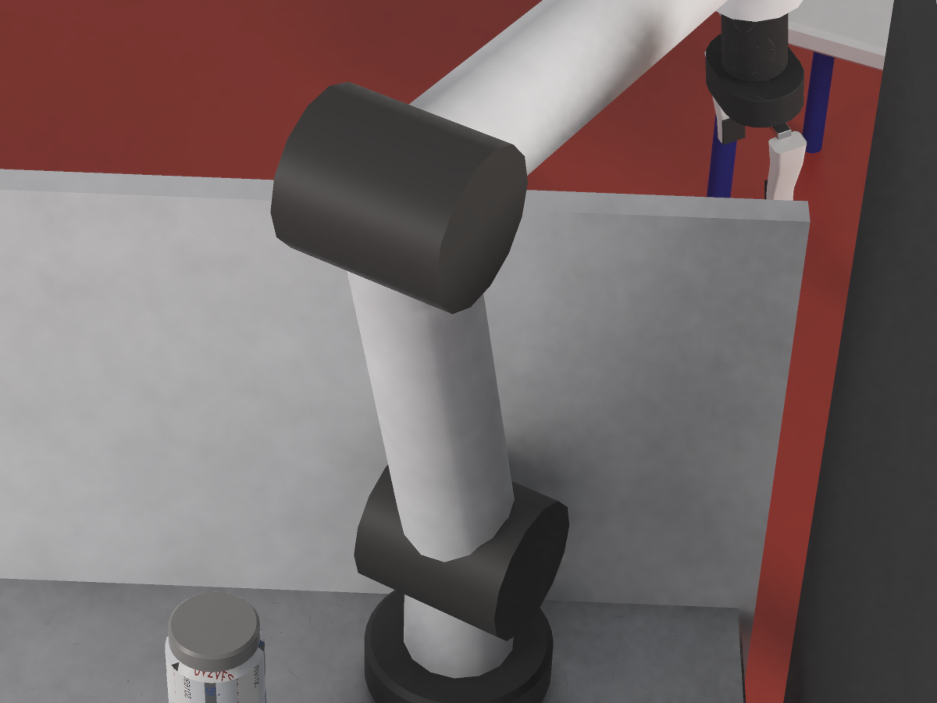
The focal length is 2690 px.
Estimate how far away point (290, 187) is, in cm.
141.4
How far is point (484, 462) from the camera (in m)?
1.595
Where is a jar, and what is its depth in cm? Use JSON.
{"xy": [215, 651], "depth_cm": 161.5}
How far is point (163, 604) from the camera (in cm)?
183.2
